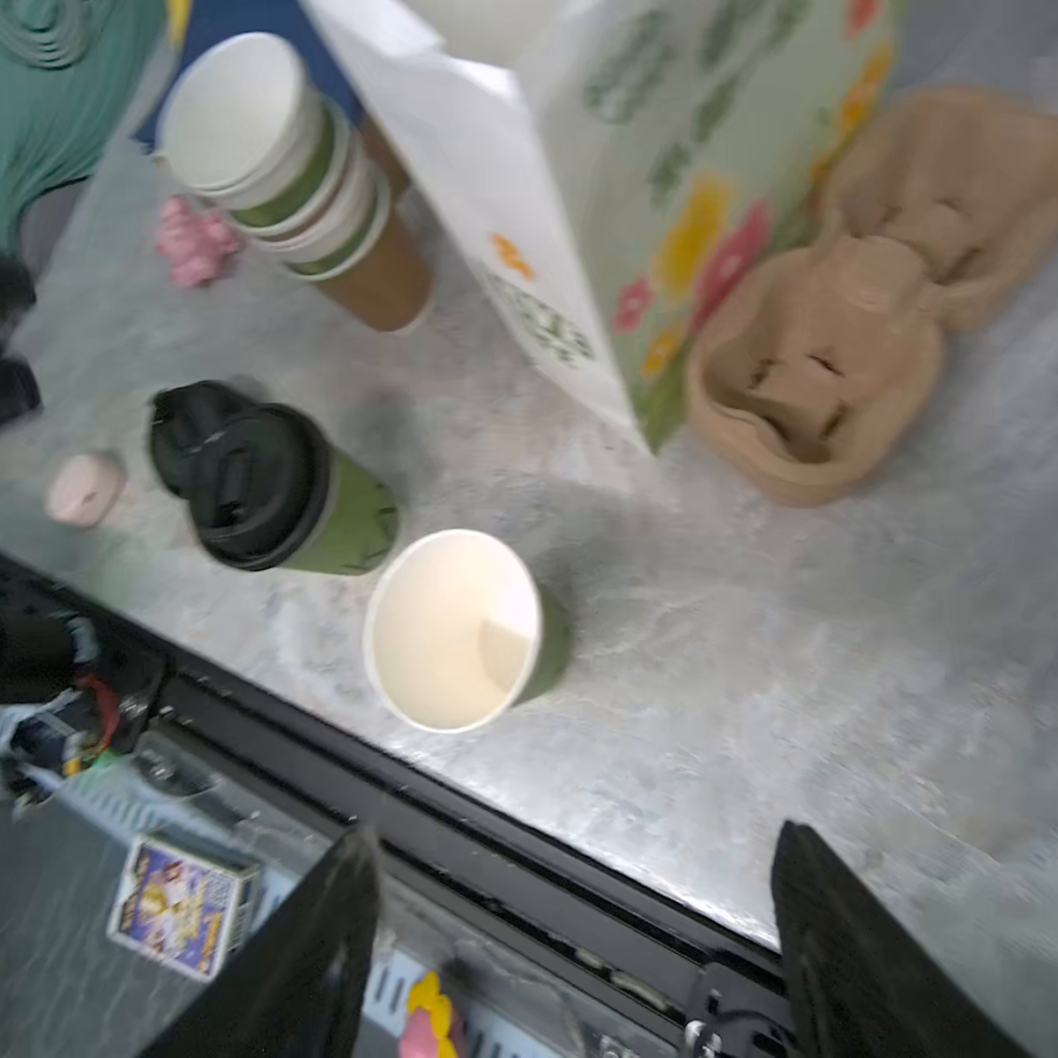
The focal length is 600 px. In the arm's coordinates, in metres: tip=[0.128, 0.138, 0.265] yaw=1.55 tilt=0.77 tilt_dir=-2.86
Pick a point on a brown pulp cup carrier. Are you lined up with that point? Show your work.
Brown pulp cup carrier: at (957, 182)
Where the gripper would land if lowered straight down: (697, 739)
Gap right in the picture ≈ 0.159 m
Gap up in the picture ≈ 0.273 m
Picture right, in the arm's axes = (cos(yaw), sin(yaw)) = (cos(1.55), sin(1.55)) = (0.021, 1.000)
Picture up, in the arm's axes = (-sin(yaw), cos(yaw)) = (-1.000, 0.021)
Move = gap right · picture right + gap up · picture up = 0.159 · (0.021, 1.000) + 0.273 · (-1.000, 0.021) = (-0.270, 0.165) m
Goal = tip + move = (0.128, 0.138) + (-0.270, 0.165) = (-0.142, 0.303) m
Distance to move = √((-0.270)² + 0.165²) = 0.316 m
Lined up (within 0.02 m)? 0.316 ≥ 0.02, so no
